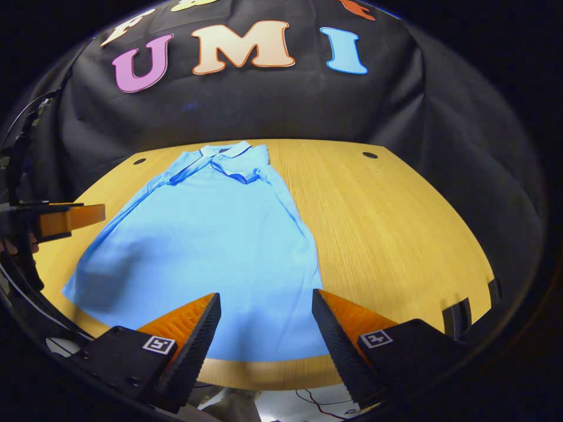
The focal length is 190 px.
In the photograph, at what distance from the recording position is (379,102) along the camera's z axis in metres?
0.574

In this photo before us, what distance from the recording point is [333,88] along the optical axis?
535mm

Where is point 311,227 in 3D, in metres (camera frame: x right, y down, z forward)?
(0.046, 0.029, 0.288)

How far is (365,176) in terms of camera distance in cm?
43.6

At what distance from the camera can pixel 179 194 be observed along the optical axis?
356mm

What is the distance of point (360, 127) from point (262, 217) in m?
0.645

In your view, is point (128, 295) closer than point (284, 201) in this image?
Yes

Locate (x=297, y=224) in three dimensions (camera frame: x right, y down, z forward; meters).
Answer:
(0.025, 0.023, 0.293)

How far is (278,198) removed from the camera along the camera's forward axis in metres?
0.346

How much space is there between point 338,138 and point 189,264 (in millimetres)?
721

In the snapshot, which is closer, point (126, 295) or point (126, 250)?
point (126, 295)

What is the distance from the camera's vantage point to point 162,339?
0.056m

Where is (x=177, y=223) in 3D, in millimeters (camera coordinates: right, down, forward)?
(-179, 23, 289)

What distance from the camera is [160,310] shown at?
0.538 ft

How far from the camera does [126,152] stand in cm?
58.1

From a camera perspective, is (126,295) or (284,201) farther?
(284,201)

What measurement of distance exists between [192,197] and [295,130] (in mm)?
501

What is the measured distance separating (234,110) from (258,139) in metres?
0.160

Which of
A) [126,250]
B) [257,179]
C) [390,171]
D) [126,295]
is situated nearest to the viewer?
[126,295]

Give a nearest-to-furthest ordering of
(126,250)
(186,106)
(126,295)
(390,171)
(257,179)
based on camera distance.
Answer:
(126,295)
(126,250)
(257,179)
(390,171)
(186,106)

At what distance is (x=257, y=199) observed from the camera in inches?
13.66

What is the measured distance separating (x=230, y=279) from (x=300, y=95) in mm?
679

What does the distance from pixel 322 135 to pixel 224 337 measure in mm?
754
